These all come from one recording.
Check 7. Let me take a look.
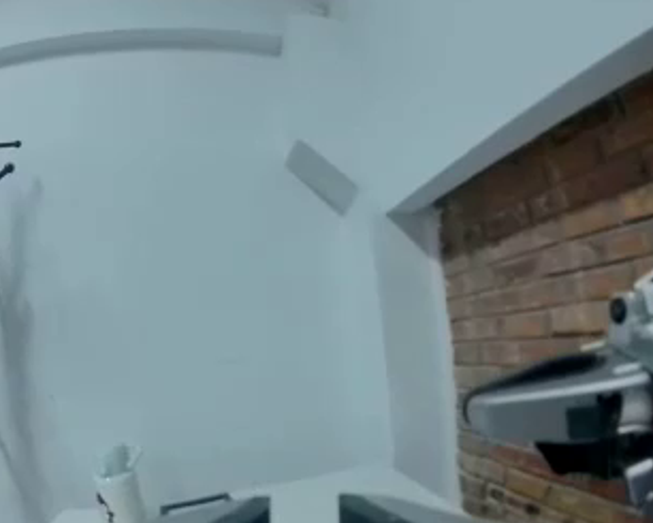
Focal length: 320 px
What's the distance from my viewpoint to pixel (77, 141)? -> Approx. 77.0 centimetres.
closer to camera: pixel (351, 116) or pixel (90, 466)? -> Pixel (90, 466).
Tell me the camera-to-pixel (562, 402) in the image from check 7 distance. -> Approx. 14.2 centimetres.
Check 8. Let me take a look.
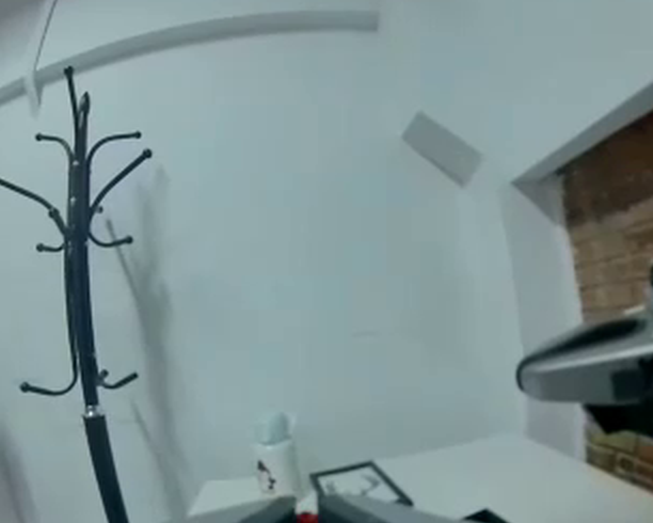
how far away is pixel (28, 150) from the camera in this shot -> Approx. 83.6 centimetres.
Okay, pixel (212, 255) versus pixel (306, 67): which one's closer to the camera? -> Pixel (212, 255).
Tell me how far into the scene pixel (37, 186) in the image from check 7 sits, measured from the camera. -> Approx. 69.8 centimetres.
